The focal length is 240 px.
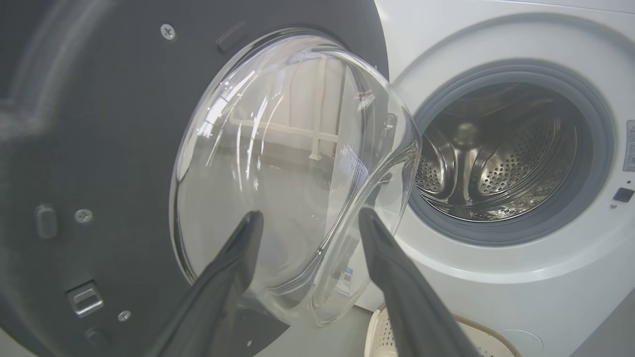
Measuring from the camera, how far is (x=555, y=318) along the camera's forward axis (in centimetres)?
44.8

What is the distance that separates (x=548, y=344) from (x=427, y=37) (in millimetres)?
639

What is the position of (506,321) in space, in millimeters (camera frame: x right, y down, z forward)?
(389, 304, 487)

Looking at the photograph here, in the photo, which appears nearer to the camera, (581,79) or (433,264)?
(581,79)

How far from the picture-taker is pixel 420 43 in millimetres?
373

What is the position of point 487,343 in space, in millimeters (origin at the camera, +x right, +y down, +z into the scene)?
(341, 340, 475)

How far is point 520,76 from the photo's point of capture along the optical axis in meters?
0.356

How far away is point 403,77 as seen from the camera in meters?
0.410

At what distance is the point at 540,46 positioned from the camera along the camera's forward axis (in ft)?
1.094

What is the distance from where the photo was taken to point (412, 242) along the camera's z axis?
1.703 ft

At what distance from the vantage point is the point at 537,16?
1.046 feet

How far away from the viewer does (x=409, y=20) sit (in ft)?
1.213

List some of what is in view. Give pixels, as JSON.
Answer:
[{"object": "washing machine door", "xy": [99, 148]}]

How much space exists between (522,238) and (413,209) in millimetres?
197

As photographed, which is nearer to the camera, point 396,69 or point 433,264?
point 396,69

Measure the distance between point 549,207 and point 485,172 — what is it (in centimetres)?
25.6

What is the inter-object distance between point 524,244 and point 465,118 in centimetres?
33.5

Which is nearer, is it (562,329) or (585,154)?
(585,154)
